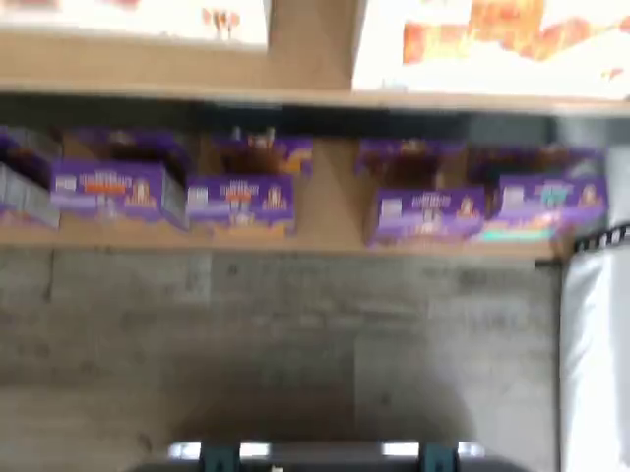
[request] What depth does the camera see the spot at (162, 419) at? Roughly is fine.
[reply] 38 inches
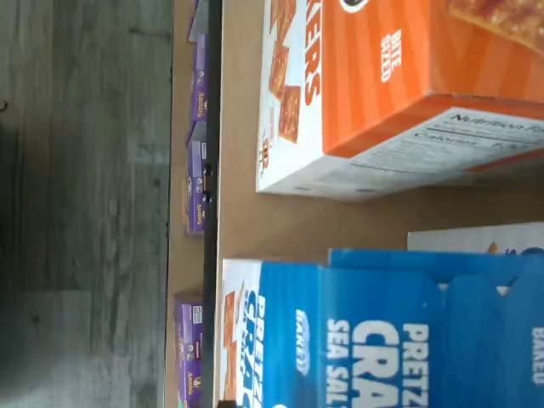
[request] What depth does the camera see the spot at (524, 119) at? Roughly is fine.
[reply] 6 inches
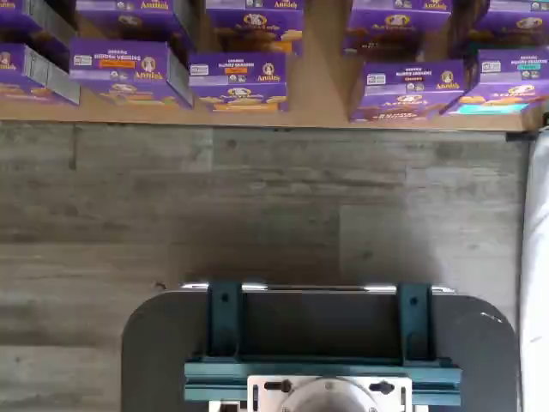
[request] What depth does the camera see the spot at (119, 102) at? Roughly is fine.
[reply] 35 inches
